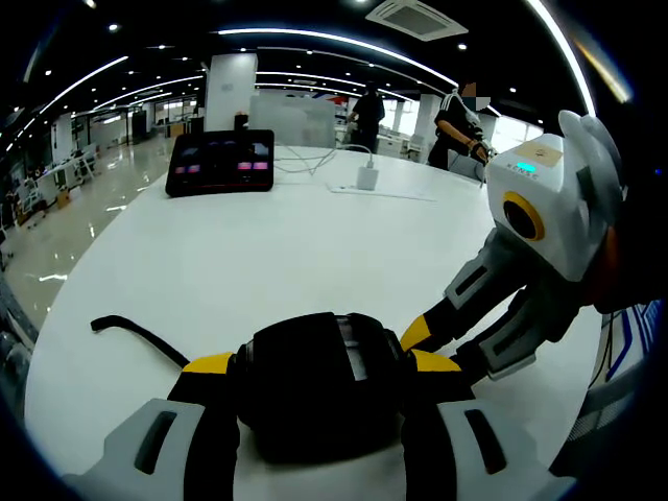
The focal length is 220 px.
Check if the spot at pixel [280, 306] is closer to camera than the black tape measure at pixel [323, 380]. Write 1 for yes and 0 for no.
0
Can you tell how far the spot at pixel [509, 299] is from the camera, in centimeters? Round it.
Looks like 25 cm.
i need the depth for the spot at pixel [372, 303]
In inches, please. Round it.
The spot at pixel [372, 303] sits about 9 in away.
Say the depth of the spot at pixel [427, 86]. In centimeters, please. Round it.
398 cm.
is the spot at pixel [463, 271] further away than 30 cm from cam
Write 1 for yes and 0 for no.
0
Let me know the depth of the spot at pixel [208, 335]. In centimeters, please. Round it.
Roughly 16 cm.
